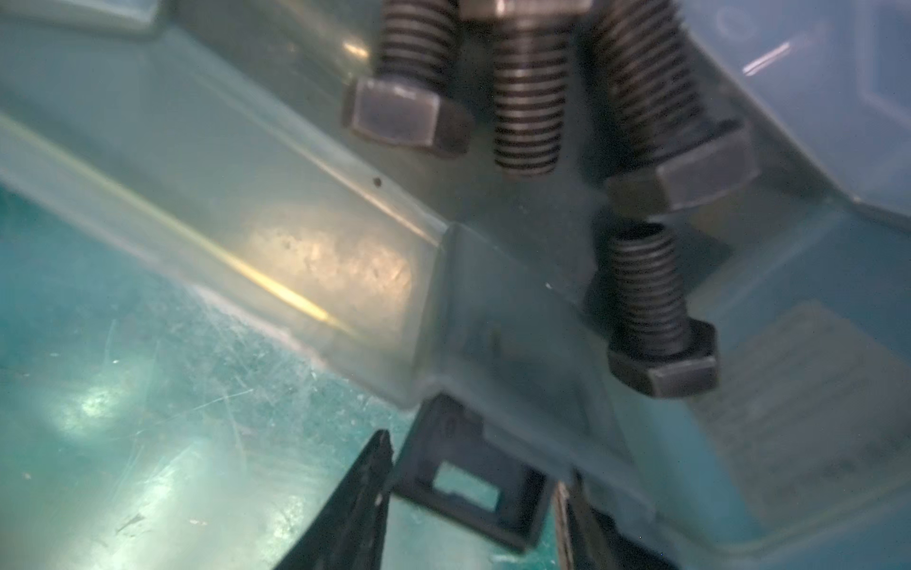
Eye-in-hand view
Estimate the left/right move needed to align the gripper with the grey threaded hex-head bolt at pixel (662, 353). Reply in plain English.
The side-to-side move that centers the gripper on the grey threaded hex-head bolt at pixel (662, 353) is 1.8 in right.

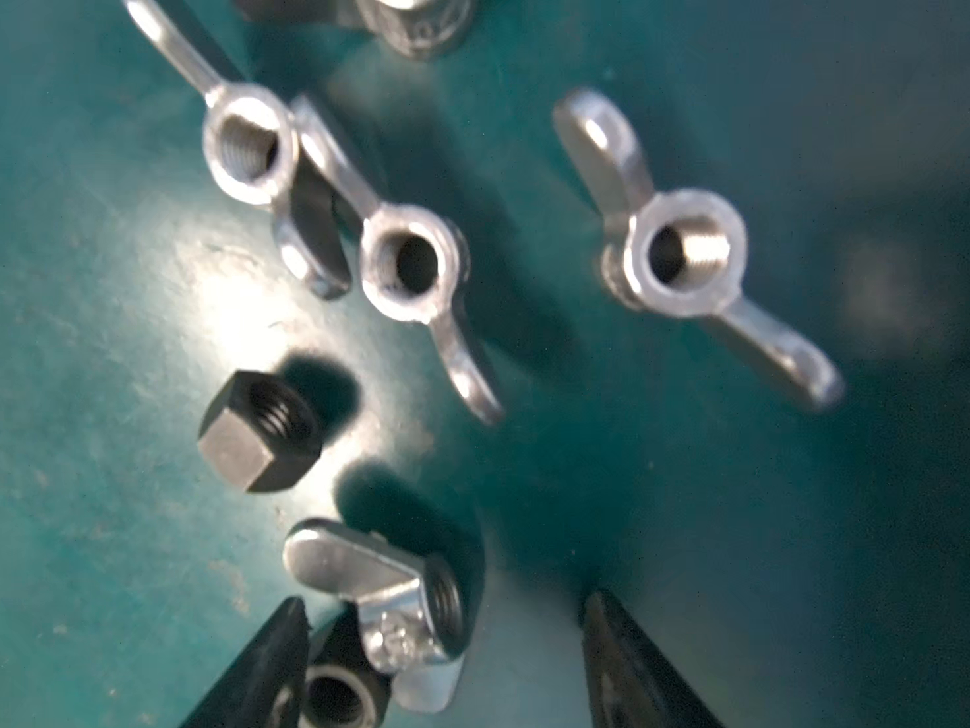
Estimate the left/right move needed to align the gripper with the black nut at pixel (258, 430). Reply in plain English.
The side-to-side move that centers the gripper on the black nut at pixel (258, 430) is 1.2 in left.

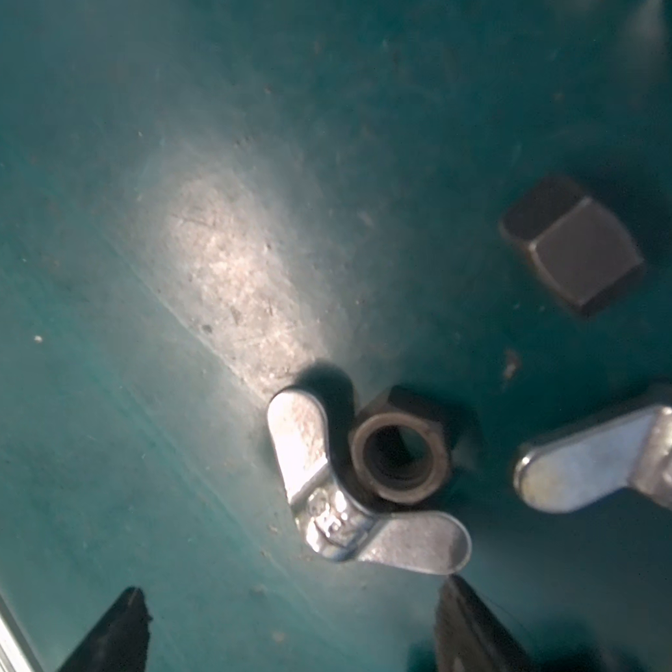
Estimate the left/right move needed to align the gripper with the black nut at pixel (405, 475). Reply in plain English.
The side-to-side move that centers the gripper on the black nut at pixel (405, 475) is 1.2 in right.

